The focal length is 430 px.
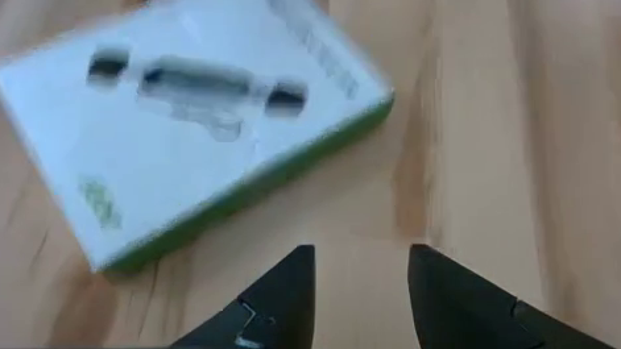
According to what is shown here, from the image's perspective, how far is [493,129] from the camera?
16.8 centimetres

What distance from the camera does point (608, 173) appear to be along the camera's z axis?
0.162 metres

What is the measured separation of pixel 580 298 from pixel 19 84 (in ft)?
0.671

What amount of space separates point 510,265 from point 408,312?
0.041 metres

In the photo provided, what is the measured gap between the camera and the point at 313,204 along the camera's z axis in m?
0.150

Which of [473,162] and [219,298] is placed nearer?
[219,298]

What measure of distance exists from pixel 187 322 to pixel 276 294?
0.068m

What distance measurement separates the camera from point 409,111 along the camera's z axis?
17.0 cm

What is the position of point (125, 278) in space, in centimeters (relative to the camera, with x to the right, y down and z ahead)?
(-5.8, 3.3, 13.6)

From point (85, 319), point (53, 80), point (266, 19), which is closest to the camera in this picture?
point (85, 319)

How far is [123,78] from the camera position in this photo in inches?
6.08

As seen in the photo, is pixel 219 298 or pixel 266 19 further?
pixel 266 19

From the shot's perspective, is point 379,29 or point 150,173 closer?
point 150,173

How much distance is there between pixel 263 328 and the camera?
0.209 ft

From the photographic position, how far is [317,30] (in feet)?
0.553

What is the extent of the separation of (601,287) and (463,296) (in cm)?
10.2

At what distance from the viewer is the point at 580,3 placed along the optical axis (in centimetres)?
20.3

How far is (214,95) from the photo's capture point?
0.152m

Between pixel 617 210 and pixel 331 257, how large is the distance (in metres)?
0.112

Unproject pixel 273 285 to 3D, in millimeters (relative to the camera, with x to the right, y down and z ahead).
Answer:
(-7, 21, 80)

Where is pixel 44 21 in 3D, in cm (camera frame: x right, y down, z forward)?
(-10.7, -6.1, 17.9)

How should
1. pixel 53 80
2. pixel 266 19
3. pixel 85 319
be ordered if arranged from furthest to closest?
pixel 266 19
pixel 53 80
pixel 85 319

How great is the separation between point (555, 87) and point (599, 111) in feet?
0.067
